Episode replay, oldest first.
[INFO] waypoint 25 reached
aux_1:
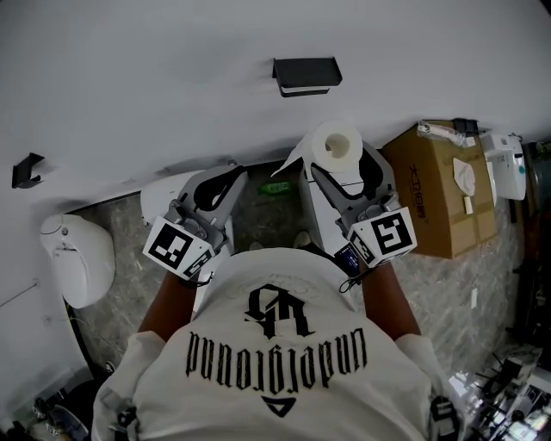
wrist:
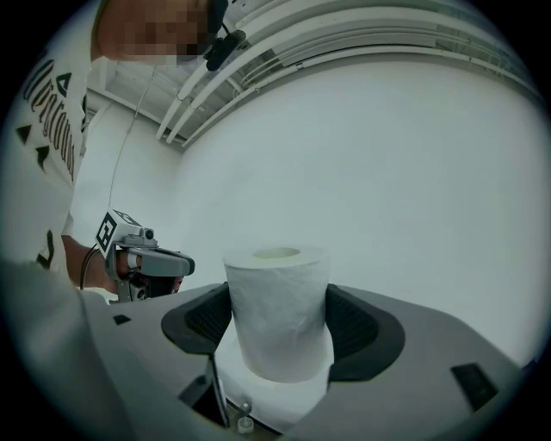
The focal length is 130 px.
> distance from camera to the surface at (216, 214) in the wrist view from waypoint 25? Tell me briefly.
76.1 centimetres.
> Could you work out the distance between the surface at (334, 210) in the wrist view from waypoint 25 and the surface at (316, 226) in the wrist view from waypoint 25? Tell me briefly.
~8.1 centimetres
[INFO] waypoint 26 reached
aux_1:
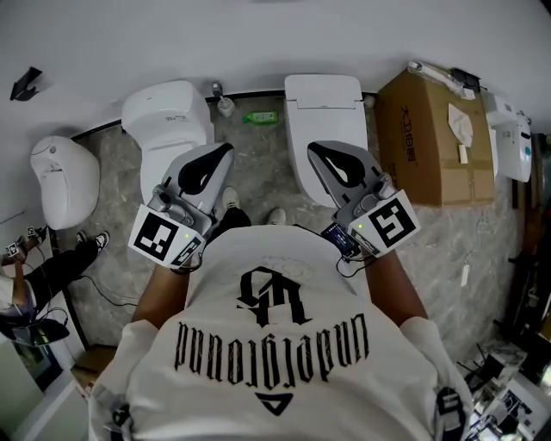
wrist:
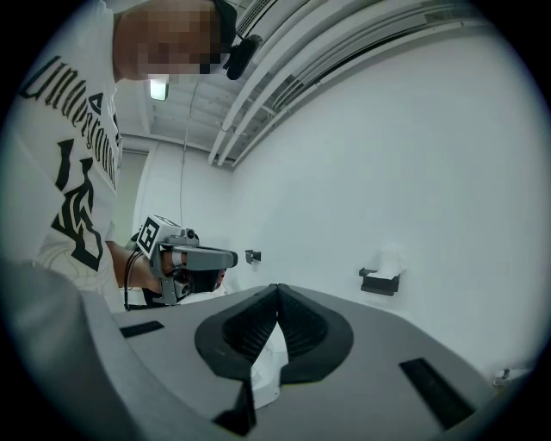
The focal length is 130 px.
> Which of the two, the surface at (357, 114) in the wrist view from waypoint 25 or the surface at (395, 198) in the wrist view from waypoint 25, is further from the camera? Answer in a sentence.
That would be the surface at (357, 114) in the wrist view from waypoint 25.
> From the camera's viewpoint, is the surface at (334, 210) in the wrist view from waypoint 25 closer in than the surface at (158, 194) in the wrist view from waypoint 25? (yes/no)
yes
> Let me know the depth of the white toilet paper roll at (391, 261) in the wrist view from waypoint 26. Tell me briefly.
45.4 centimetres, roughly.
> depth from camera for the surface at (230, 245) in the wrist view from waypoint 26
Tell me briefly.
Somewhere near 198.3 centimetres.
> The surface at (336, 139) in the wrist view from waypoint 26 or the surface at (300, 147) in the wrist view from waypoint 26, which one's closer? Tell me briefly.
The surface at (336, 139) in the wrist view from waypoint 26.
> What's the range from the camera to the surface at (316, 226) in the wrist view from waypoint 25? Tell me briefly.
Looks like 43.6 centimetres.
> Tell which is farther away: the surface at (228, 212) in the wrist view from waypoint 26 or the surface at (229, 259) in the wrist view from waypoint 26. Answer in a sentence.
The surface at (228, 212) in the wrist view from waypoint 26 is further away.
